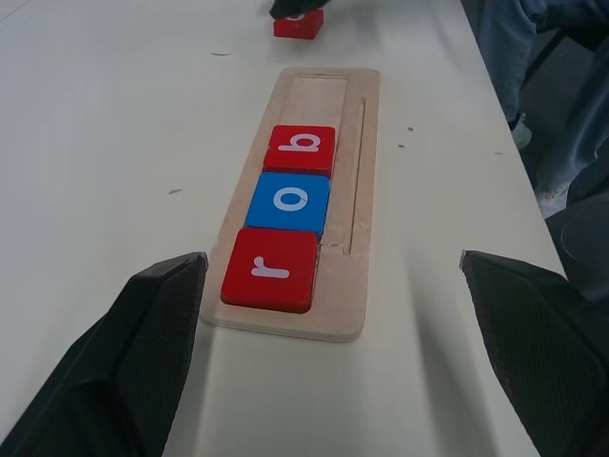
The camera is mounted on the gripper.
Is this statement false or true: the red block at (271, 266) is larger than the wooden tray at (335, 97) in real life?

false

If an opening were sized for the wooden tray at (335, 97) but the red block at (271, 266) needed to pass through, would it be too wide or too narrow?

too wide

